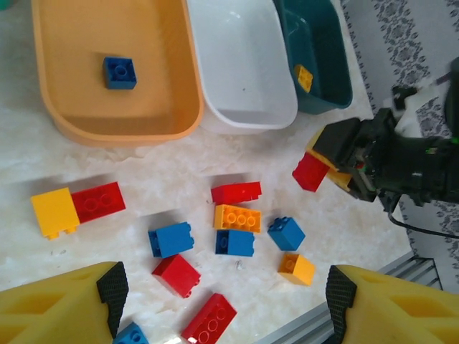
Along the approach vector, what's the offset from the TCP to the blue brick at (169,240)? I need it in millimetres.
178 mm.
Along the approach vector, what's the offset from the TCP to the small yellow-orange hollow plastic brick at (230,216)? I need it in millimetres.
246 mm.
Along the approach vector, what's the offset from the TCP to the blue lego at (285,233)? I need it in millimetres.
256 mm.
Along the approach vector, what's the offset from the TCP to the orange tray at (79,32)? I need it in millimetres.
304 mm.
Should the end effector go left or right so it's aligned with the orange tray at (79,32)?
Left.
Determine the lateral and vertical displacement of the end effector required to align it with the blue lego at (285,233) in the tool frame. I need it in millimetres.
Right 84 mm / down 180 mm.
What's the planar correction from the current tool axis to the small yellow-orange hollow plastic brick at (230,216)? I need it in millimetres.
Right 5 mm / down 145 mm.
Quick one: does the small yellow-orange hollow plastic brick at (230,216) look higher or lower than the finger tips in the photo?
Higher.
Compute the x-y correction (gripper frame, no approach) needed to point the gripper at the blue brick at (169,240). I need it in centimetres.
Left 6.3 cm / down 13.0 cm.
